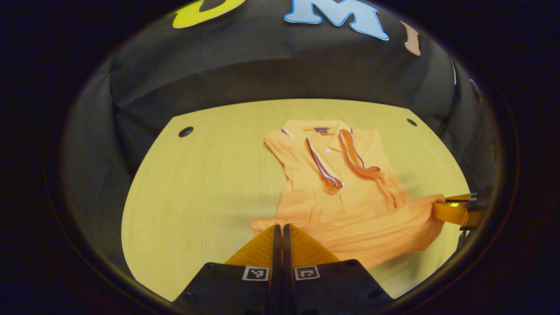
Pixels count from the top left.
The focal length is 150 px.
Looking through the camera, point (239, 157) is about 32.1 centimetres away.
Of point (312, 115) and point (286, 156), the one with the larger depth is point (312, 115).
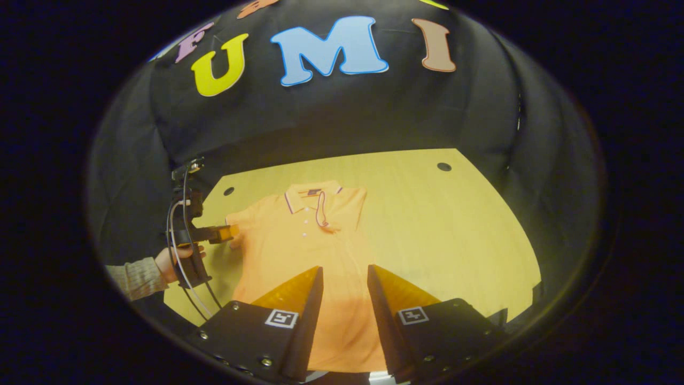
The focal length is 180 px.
Looking through the camera, point (364, 203) is about 46.9 centimetres away.
Of point (218, 187) and point (212, 120), the one with the larger depth is point (218, 187).
